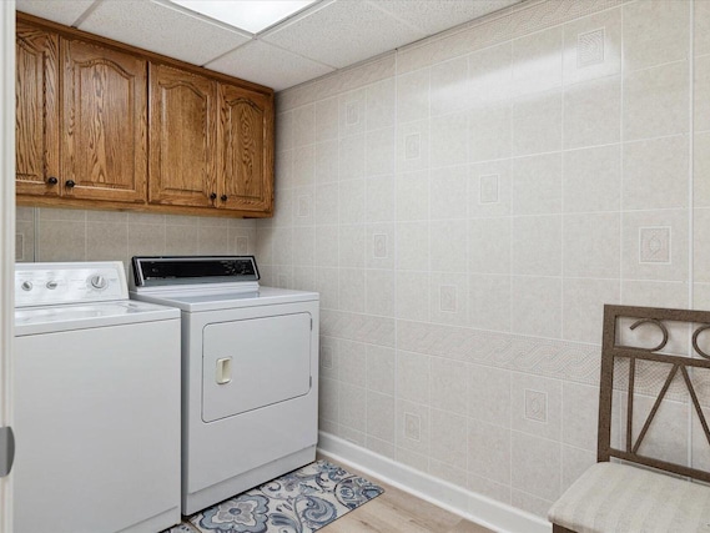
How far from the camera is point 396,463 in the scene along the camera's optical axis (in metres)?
2.40

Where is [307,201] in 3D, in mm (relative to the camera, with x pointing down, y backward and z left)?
(-389, -2867, 283)

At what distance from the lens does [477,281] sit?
2070 millimetres

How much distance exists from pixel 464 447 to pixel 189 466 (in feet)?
3.99

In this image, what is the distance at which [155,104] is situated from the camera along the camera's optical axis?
2.44 meters

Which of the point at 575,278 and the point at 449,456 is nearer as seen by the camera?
the point at 575,278

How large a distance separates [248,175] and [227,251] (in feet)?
1.82

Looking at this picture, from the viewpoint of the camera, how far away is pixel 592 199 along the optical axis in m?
1.73

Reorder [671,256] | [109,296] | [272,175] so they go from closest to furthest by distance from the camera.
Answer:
[671,256]
[109,296]
[272,175]

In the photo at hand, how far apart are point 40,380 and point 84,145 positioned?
110 centimetres

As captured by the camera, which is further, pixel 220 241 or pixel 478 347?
pixel 220 241

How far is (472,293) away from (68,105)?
6.51 ft

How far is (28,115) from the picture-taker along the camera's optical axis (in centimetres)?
205

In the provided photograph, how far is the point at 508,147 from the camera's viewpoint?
77.2 inches

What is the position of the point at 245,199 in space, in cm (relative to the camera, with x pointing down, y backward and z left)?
(-40, -286, 65)

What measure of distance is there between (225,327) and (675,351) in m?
1.80

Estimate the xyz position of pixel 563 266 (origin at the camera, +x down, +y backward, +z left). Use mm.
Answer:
(0, -1805, -803)

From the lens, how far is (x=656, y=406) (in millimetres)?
1549

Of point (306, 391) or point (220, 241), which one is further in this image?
point (220, 241)

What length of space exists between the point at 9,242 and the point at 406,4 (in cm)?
176

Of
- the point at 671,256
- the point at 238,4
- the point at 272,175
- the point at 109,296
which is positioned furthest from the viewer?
the point at 272,175

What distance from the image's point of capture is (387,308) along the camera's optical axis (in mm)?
2443

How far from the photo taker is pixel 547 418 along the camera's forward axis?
1.85m
